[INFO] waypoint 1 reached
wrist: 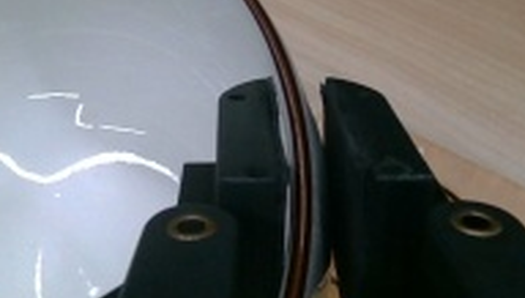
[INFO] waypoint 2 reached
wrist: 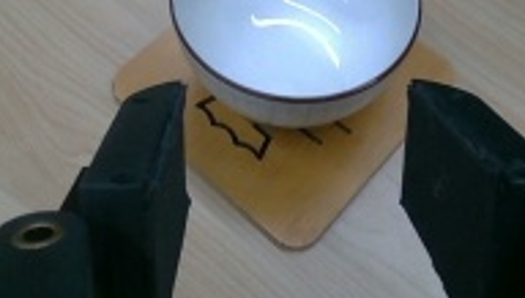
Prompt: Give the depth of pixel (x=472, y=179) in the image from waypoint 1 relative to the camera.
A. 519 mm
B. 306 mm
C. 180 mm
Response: B

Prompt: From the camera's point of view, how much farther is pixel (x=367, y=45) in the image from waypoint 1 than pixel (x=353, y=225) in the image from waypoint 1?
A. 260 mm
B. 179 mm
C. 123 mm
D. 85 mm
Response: A

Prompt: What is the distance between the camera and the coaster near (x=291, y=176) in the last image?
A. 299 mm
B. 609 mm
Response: A

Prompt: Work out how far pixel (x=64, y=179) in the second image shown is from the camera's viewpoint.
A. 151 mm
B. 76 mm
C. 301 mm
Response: C

